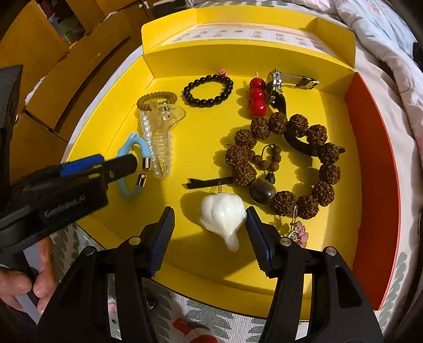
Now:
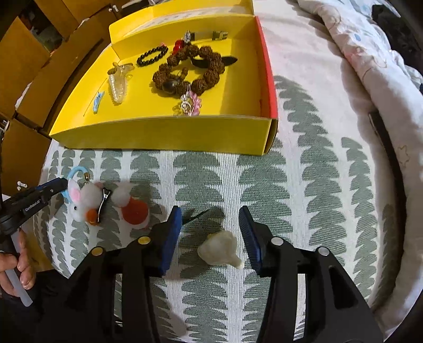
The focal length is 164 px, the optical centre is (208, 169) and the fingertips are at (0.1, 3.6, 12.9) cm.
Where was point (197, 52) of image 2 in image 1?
[305, 133]
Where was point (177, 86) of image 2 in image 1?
[275, 199]
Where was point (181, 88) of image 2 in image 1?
[281, 205]
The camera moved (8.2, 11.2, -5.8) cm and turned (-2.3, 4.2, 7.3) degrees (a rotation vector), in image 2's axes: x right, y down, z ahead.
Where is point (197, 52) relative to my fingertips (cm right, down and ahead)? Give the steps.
Same point in image 1: (305, 133)
Lens distortion: too large to triangulate
Depth by eye ~ 17.6 cm
Right of the camera ~ -1.5 cm
Down from the camera ~ -15.5 cm
Offset = (right, down, depth) - fingertips = (-1.5, -15.5, 17.6) - (0.1, 3.6, 12.9) = (-1.6, -19.1, 4.7) cm
Would the fingertips close on that exact spot? no
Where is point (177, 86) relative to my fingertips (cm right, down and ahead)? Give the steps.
Same point in image 1: (275, 199)
Lens distortion: too large to triangulate
Depth by eye ~ 17.5 cm
Right of the camera ~ -3.7 cm
Down from the camera ~ -10.0 cm
Offset = (right, down, depth) - fingertips = (-3.7, -10.0, 17.5) - (0.1, 3.6, 12.9) = (-3.8, -13.6, 4.6) cm
Would the fingertips close on that exact spot? no
